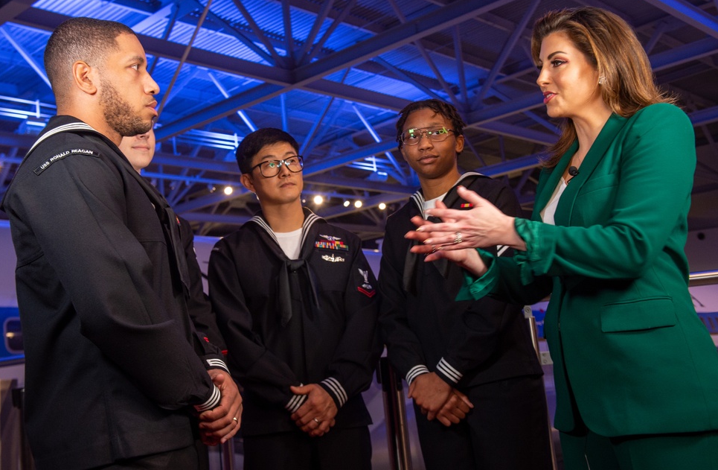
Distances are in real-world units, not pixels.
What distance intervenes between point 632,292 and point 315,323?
1.60 m

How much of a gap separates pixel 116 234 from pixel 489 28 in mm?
8973

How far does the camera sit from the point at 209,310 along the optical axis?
107 inches

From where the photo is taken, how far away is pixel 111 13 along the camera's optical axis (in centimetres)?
788

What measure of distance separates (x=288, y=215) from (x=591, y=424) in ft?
6.17

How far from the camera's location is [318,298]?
2.97 meters

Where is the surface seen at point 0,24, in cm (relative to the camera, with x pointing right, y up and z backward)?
(-323, 190, -623)

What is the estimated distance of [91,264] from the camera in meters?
1.63

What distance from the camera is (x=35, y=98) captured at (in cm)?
1016

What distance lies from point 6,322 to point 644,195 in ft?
22.5

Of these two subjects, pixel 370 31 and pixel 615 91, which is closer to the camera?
pixel 615 91

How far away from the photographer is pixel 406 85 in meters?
11.1

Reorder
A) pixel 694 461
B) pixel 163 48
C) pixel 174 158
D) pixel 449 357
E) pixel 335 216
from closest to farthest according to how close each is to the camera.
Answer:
pixel 694 461 < pixel 449 357 < pixel 163 48 < pixel 174 158 < pixel 335 216

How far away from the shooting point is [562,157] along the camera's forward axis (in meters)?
1.96

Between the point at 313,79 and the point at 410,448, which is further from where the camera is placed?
the point at 313,79

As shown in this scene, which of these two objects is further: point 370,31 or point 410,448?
point 370,31

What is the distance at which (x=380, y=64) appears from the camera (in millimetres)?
9837

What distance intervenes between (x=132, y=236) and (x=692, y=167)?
137 cm

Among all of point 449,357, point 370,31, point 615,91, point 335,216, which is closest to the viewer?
point 615,91

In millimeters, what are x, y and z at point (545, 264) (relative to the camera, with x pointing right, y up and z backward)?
(415, -66, -1542)

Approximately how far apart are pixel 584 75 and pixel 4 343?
22.1ft

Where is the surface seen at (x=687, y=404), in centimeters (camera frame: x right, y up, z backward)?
(71, -37, -150)

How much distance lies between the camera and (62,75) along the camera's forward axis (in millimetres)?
2023
